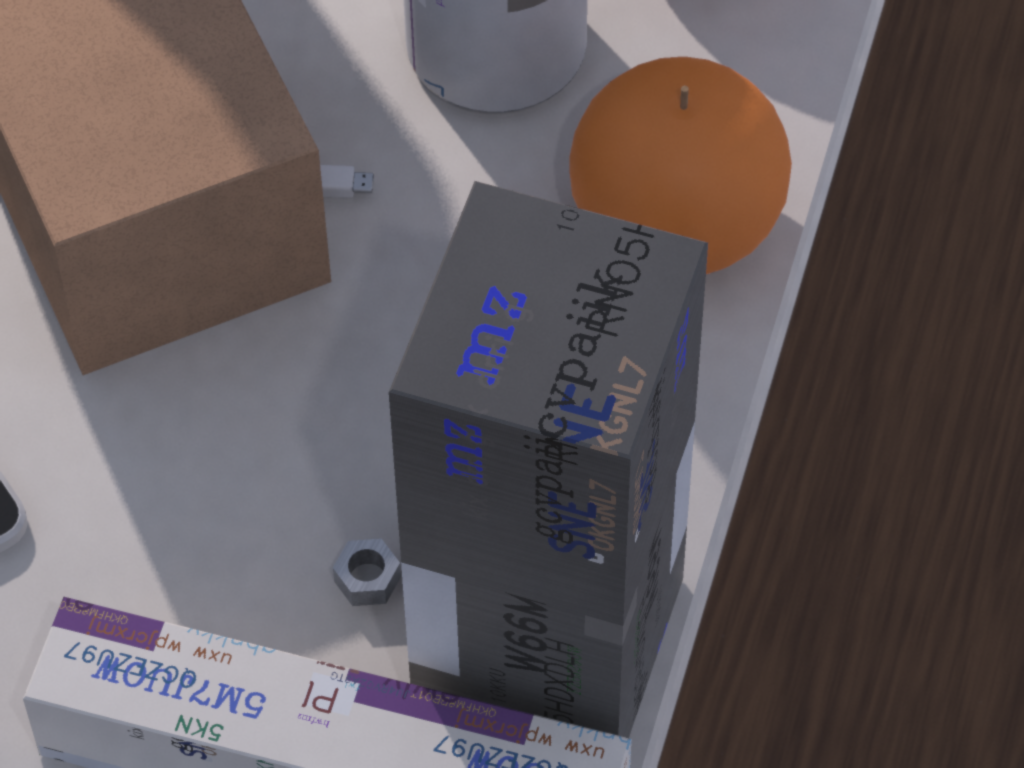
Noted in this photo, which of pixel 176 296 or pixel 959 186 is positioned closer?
pixel 176 296

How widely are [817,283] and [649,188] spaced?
1.05m

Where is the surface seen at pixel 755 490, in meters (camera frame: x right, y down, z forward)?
(0.151, 0.066, 2.094)

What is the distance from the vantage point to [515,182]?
1206 millimetres

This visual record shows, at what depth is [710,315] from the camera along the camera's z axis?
1.18m

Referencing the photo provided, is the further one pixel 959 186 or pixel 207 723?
pixel 959 186

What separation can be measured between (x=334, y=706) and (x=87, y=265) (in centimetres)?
17.4

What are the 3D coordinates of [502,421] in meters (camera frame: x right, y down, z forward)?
(-0.003, 0.010, 0.920)

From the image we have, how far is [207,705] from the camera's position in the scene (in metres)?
1.05

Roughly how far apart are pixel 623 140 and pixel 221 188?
137 mm

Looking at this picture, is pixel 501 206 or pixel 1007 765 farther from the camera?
pixel 1007 765

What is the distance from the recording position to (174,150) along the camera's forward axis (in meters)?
1.11

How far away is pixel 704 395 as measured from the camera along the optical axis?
3.802ft

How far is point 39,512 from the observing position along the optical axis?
1.14 m

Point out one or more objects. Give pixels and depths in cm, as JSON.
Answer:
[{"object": "box", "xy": [547, 457], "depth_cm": 92.8}, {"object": "plug", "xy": [345, 181], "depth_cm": 119.9}]

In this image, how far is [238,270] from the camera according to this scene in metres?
1.15

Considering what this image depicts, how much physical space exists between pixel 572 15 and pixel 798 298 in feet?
3.25

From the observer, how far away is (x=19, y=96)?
1127 millimetres
